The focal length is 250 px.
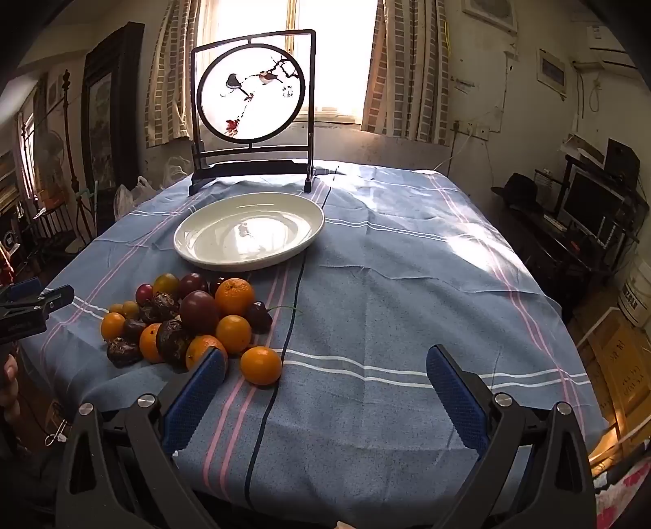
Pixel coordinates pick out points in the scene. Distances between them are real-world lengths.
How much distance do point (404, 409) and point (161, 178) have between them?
176.0 cm

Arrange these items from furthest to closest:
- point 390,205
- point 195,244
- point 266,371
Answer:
point 390,205 > point 195,244 > point 266,371

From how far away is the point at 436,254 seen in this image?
37.9cm

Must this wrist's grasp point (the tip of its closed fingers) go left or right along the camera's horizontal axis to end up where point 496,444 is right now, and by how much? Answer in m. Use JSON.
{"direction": "right", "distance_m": 0.045}

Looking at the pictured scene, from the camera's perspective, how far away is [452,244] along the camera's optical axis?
406 millimetres

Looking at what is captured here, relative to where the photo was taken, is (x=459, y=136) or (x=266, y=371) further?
(x=459, y=136)

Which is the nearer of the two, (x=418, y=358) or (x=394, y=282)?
(x=418, y=358)

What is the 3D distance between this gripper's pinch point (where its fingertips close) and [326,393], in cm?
9.1

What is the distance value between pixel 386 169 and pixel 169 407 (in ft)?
2.98

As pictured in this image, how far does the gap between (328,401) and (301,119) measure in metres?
1.35

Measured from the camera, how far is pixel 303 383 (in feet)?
0.67

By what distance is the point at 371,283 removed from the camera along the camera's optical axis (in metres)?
0.32

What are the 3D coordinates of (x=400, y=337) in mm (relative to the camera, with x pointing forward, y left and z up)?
(252, -78, -64)

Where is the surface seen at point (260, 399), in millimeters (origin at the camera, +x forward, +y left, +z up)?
(187, 56, -102)

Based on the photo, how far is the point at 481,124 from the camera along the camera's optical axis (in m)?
1.00

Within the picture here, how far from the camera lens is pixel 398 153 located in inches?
47.03

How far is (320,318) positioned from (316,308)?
0.054ft

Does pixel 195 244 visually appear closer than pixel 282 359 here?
No

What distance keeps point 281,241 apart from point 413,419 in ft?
1.02

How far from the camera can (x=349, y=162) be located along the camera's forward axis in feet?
4.17

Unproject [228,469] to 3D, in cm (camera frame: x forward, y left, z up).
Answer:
(13.2, 7.2, -14.0)

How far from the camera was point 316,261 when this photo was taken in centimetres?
36.1

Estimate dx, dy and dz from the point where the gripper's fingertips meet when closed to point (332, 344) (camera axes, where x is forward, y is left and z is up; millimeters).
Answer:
(113, -4, -30)

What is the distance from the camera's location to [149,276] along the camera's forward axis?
31.9 cm

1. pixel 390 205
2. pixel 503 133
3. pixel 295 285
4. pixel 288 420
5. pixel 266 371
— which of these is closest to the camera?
pixel 288 420

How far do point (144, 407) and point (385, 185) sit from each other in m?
0.72

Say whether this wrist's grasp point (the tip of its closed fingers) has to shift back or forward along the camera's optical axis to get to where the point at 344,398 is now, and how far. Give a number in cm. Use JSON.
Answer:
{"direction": "forward", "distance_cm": 6.3}
